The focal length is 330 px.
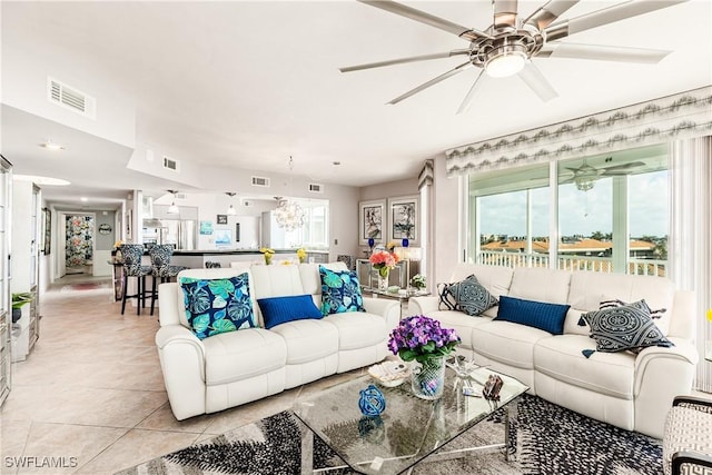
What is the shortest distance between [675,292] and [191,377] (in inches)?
144

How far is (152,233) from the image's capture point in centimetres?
844

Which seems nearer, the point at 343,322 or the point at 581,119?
the point at 343,322

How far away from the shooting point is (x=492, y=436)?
2117mm

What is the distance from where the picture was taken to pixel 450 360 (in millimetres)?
2422

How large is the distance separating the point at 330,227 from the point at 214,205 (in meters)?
3.36

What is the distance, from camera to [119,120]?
125 inches

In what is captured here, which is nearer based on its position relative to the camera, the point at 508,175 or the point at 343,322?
the point at 343,322

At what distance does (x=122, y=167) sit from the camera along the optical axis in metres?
4.34

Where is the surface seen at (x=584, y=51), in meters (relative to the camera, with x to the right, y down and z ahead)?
(1.21, -0.98, 1.74)

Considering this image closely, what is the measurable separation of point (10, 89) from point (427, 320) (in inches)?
127

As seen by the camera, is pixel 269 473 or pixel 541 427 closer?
pixel 269 473

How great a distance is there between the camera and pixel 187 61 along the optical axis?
2.45 m

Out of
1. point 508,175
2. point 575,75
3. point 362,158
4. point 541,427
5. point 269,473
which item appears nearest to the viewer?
point 269,473

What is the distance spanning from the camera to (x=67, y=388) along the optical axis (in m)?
2.73

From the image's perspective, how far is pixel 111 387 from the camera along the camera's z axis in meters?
2.75

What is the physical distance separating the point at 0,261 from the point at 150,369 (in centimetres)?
145

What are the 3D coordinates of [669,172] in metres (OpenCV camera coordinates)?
(3.04, -0.63, 3.19)

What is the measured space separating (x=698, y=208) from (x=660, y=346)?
66.0 inches

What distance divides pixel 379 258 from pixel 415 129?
5.51 ft

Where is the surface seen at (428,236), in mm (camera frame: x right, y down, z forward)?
(1276, -19, 5762)

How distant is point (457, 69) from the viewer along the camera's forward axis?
6.35 ft

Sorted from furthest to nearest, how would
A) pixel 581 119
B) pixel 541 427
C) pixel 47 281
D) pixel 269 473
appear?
pixel 47 281, pixel 581 119, pixel 541 427, pixel 269 473
